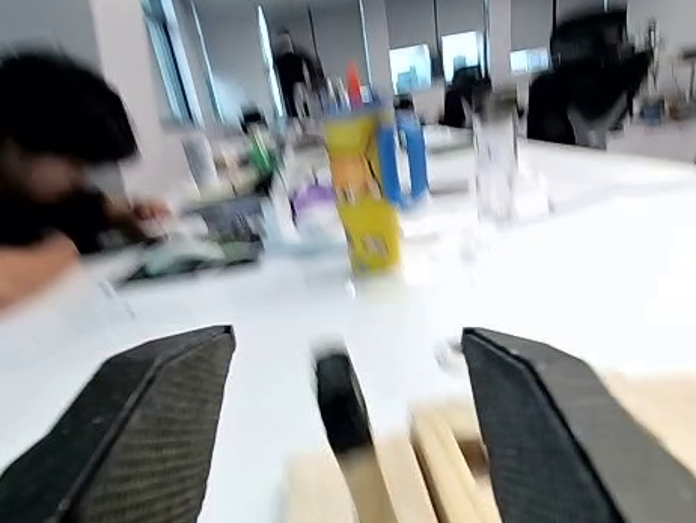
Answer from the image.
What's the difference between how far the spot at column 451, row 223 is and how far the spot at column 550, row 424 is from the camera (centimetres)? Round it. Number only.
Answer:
66
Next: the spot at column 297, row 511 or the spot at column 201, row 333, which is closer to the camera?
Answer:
spot at column 201, row 333
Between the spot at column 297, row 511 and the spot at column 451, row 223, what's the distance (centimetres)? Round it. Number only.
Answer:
57
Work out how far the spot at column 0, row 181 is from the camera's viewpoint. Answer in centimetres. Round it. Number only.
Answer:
80
